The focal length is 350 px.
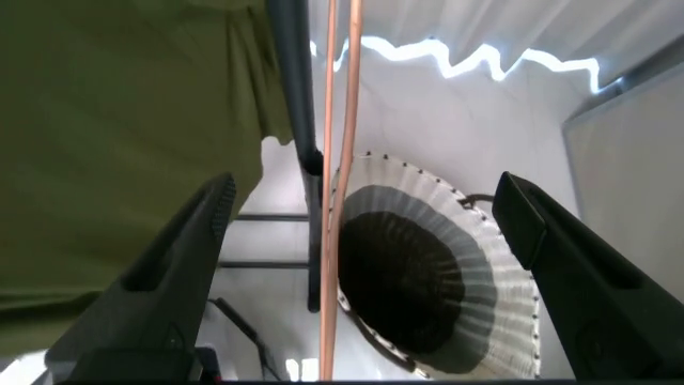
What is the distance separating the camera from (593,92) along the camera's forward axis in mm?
1337

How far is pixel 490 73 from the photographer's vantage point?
52.31 inches

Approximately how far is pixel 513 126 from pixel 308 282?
954 millimetres

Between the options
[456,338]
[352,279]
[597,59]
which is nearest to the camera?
[456,338]

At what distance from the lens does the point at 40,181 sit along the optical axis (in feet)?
0.819

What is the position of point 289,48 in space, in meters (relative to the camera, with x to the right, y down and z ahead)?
(-0.031, -0.087, 0.207)

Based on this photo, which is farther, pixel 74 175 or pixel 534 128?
pixel 534 128

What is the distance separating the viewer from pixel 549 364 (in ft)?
3.497

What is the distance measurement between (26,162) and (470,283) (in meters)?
0.902

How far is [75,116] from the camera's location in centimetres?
25.1

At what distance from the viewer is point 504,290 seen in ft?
2.421

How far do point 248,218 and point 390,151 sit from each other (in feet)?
1.800

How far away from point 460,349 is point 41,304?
2.717 ft

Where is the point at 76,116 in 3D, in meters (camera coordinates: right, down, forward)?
(-0.196, -0.056, 0.252)

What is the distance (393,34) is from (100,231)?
1.189 m

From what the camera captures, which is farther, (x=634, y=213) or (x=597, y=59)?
(x=597, y=59)

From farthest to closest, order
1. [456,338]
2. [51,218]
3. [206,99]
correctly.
1. [456,338]
2. [206,99]
3. [51,218]

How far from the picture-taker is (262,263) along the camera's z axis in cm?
105.5

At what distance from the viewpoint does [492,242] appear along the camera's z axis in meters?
0.731

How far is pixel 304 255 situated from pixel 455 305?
1.525 feet

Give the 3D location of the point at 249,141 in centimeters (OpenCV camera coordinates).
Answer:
(-14.0, -7.8, 53.4)

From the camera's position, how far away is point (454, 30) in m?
1.220
